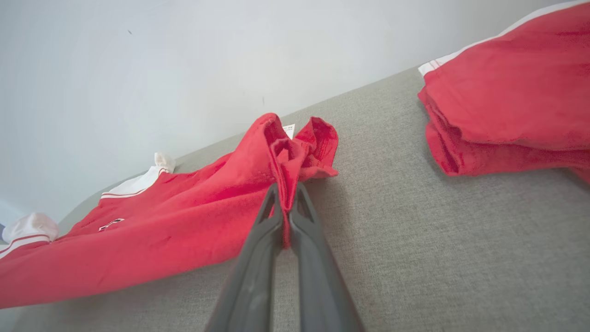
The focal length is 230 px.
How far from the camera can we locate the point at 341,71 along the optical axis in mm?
498

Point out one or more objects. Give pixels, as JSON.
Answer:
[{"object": "garment", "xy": [184, 216]}]

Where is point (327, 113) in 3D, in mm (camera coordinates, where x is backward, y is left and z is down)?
(-332, -48, -103)

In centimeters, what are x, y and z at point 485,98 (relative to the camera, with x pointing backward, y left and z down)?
(-14.9, -13.0, -5.8)

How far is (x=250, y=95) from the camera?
0.543m

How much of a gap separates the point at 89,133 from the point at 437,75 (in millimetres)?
833

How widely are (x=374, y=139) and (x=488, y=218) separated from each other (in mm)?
123

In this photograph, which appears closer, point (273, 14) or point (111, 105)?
point (273, 14)

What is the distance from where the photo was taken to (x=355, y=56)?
476mm

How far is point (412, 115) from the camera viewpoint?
24.1cm

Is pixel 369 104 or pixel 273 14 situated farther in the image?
pixel 273 14

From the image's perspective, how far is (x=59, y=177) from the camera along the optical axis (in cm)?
72.9

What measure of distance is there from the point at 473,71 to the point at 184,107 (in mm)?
585

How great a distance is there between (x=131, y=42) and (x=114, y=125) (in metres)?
0.239

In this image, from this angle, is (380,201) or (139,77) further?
(139,77)

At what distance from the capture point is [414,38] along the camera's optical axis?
44.8cm

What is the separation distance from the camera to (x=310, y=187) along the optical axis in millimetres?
219

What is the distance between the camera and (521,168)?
0.139 meters
